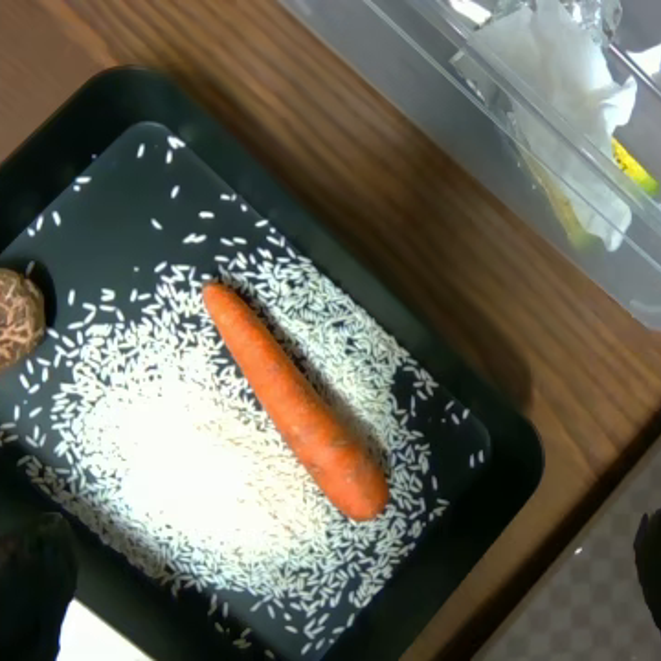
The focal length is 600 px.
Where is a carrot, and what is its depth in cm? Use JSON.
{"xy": [331, 452], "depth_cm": 27.7}
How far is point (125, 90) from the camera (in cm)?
26.3
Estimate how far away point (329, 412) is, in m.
0.286
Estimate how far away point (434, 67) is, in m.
0.251
